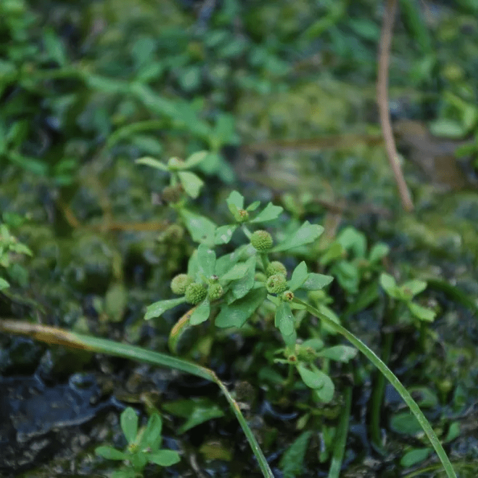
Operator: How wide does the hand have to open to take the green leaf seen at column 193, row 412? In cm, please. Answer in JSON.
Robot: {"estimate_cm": 0.5}
